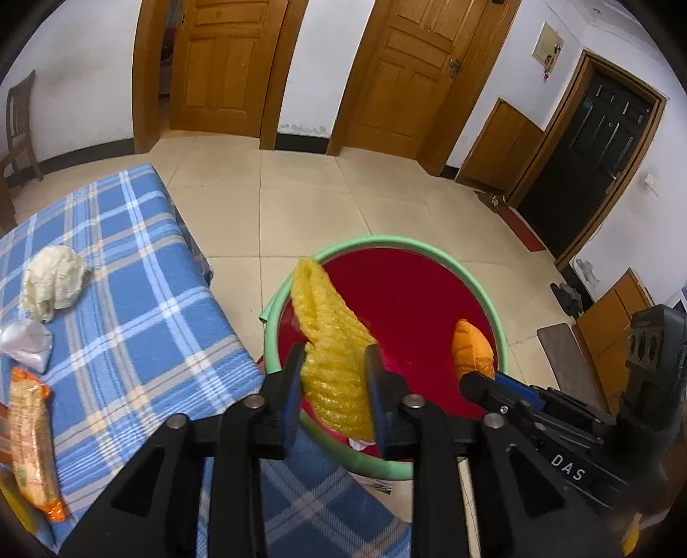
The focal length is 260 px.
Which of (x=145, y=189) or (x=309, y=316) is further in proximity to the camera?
(x=145, y=189)

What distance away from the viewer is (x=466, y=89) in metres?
1.408

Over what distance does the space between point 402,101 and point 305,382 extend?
2.117 metres

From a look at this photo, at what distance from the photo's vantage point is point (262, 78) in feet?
4.141

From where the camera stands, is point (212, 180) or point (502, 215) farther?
point (502, 215)

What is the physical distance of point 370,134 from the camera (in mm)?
1793

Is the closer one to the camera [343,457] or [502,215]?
[343,457]

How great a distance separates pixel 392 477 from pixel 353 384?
9.9 cm

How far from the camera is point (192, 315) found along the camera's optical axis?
15.6 cm

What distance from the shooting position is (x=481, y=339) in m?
0.160

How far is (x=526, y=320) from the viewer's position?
1139 mm

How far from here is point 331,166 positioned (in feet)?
5.080

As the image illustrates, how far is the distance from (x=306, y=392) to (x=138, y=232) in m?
0.210

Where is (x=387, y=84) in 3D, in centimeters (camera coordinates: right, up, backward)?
(33.7, 141.9, -147.2)

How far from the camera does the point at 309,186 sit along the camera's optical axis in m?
1.335

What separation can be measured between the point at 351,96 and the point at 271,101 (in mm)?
493

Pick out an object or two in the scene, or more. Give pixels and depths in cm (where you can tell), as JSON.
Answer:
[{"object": "clear plastic scrap", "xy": [24, 344]}, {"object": "yellow foam net", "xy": [331, 339]}, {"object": "blue plaid cloth", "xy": [142, 308], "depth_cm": 14.6}, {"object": "white crumpled wad", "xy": [54, 278]}, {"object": "orange snack wrapper", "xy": [32, 438]}]

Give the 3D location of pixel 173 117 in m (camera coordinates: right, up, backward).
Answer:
(-1.249, 1.239, -1.385)
